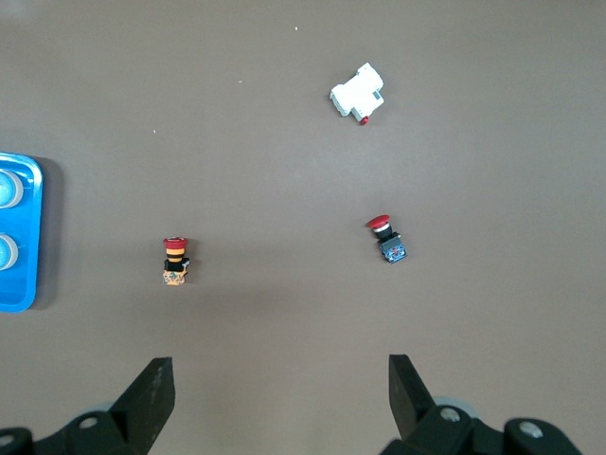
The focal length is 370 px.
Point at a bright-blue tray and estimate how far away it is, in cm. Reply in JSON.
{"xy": [20, 220], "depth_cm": 62.6}
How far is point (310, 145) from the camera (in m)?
0.626
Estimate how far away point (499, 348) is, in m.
0.666
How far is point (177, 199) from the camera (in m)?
0.631
